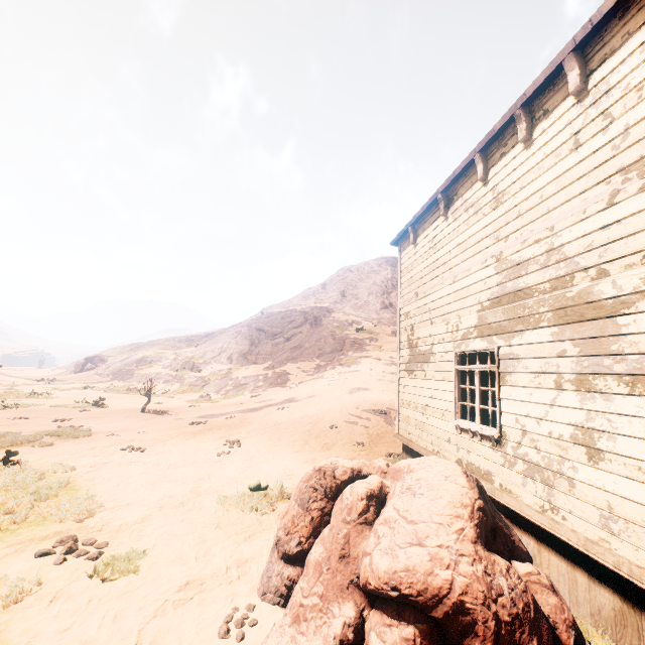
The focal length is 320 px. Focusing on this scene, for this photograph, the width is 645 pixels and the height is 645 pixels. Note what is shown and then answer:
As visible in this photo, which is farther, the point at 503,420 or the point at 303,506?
the point at 503,420

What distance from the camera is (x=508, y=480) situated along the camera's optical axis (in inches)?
199

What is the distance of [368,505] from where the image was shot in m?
3.81

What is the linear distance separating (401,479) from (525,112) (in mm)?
5835

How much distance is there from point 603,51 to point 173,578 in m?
8.64

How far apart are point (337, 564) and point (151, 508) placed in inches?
182

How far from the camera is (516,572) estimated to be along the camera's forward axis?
9.75 ft

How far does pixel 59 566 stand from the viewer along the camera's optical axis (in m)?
4.40

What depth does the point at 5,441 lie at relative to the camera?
9.87 meters

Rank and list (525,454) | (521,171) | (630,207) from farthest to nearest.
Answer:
(521,171), (525,454), (630,207)

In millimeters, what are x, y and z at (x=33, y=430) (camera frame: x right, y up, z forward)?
(-10667, -4002, 11914)

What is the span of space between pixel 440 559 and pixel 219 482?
6359mm

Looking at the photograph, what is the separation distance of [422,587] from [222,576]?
2915 millimetres

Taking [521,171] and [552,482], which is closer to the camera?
[552,482]

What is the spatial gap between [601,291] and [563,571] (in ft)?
11.8

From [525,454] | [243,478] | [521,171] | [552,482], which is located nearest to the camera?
[552,482]

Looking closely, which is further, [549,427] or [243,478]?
[243,478]

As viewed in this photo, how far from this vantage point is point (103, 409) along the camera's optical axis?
57.9 feet

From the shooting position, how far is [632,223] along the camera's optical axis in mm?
3498

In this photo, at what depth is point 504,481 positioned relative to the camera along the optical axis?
203 inches

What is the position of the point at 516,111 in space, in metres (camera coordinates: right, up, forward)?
(3.11, 3.39, 5.17)

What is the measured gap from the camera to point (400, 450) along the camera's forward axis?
1202 centimetres

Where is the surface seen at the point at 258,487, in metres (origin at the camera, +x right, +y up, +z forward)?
(-1.48, -3.81, 7.45)
